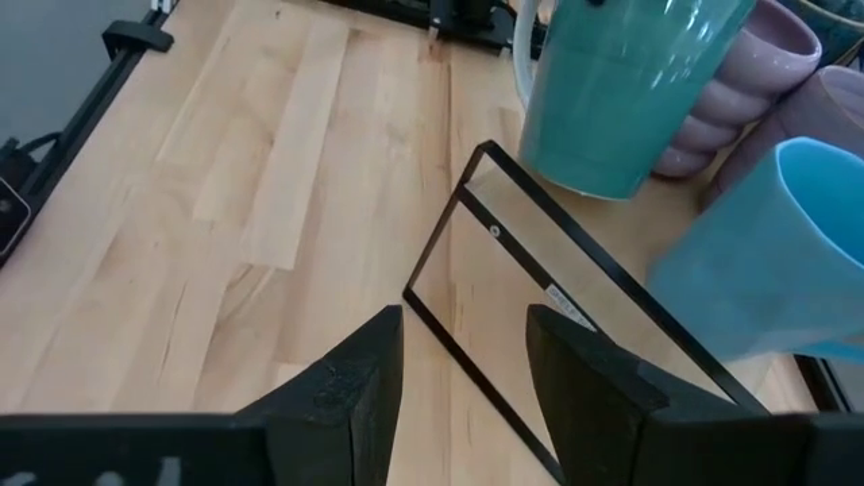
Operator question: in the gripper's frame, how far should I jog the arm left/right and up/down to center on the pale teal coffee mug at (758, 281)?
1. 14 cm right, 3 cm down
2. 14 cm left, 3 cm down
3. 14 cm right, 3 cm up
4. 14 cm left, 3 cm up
1
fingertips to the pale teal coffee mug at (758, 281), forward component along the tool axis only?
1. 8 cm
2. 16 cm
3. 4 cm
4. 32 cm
1
